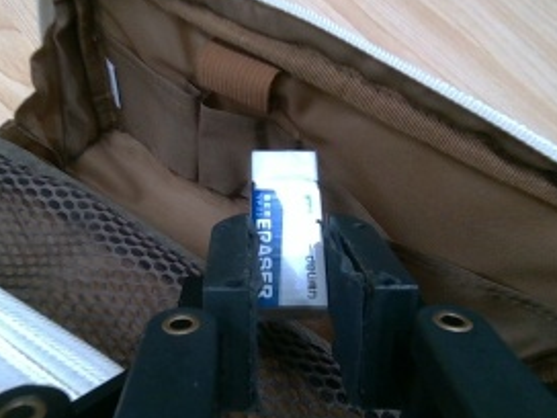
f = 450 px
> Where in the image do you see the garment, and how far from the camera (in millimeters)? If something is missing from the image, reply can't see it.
can't see it
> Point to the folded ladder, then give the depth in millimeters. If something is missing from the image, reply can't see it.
can't see it
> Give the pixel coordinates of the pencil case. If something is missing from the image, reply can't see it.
(x=435, y=179)
